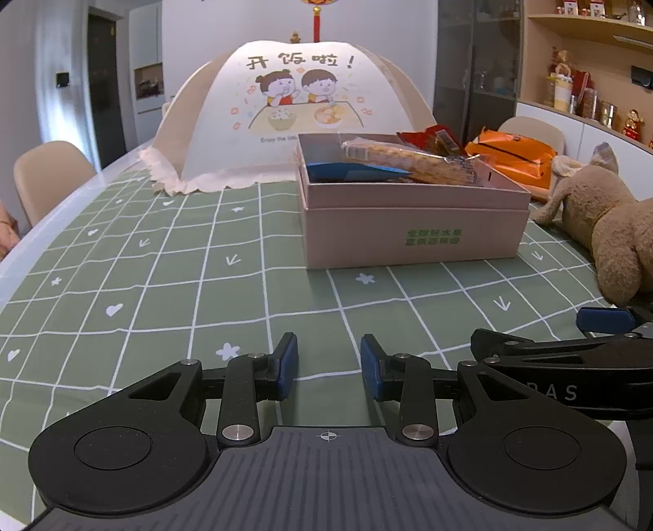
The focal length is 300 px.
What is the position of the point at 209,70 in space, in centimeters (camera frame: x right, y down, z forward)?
(-27.8, -47.3, 56.9)

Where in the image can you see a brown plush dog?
(604,221)

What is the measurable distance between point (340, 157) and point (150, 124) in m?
4.07

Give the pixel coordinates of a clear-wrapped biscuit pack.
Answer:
(412, 159)

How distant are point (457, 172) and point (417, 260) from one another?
0.10 meters

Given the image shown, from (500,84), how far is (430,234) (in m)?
1.66

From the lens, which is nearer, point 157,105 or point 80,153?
point 80,153

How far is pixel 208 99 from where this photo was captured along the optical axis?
39.3cm

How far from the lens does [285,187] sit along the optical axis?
0.38 meters

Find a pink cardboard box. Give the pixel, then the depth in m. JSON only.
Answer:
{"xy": [412, 233], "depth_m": 0.227}

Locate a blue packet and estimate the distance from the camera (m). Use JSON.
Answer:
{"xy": [351, 172], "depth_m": 0.261}

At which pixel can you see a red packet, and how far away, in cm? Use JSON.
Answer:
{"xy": [433, 139], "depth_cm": 29.7}

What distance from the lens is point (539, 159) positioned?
0.37 meters

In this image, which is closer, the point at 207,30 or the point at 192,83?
the point at 192,83

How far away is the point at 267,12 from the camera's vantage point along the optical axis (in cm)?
136.6

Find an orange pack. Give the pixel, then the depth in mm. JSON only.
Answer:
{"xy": [518, 157], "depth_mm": 393}

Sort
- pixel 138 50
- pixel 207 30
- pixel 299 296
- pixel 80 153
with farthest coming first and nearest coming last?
pixel 138 50, pixel 207 30, pixel 80 153, pixel 299 296

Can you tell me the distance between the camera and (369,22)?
4.951 feet

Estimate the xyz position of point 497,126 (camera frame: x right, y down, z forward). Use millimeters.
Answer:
(918, -778, 1334)

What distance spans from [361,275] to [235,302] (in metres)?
0.10

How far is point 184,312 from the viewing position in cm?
19.5

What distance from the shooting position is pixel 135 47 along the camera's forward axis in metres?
2.60

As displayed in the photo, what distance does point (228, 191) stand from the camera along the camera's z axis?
1.253ft
